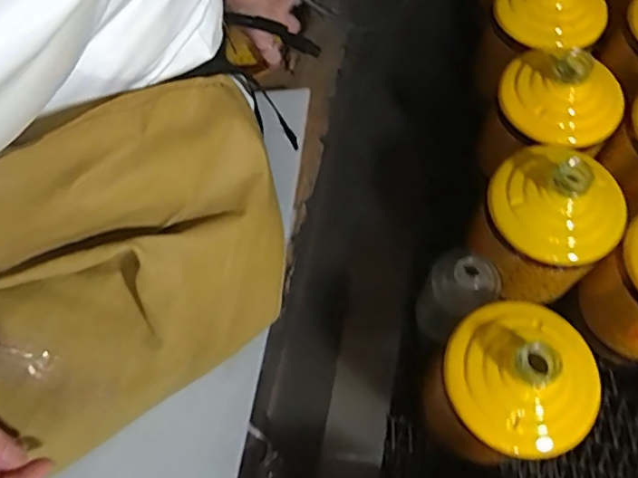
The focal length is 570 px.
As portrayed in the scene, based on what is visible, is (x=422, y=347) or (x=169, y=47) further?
(x=422, y=347)

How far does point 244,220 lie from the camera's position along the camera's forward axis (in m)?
0.386

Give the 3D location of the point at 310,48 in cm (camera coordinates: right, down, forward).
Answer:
(-0.7, -15.1, 44.9)

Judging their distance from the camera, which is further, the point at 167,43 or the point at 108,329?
the point at 108,329

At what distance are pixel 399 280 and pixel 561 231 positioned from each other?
6.61 inches

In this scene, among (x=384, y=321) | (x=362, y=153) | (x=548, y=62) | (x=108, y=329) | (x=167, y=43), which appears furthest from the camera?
(x=362, y=153)

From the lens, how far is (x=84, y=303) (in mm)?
384

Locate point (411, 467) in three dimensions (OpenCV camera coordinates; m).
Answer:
(0.076, 0.188, 0.465)

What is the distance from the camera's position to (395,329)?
0.515 m

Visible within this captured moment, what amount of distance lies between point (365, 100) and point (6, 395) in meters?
0.447

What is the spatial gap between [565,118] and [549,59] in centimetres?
5.5

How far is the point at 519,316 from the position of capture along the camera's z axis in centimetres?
37.8

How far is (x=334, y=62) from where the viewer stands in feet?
2.125

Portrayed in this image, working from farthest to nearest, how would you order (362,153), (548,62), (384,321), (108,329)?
(362,153) → (384,321) → (548,62) → (108,329)

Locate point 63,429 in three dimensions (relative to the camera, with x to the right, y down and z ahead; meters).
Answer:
(-0.179, 0.134, 0.397)

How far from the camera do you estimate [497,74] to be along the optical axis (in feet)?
2.059

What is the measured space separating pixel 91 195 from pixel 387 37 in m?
0.441

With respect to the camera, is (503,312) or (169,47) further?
(503,312)

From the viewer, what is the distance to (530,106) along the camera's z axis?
0.450 metres

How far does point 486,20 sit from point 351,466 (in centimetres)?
52.6

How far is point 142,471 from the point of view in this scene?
488 millimetres

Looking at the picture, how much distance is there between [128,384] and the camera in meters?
0.391

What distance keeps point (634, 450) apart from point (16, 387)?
0.478 m
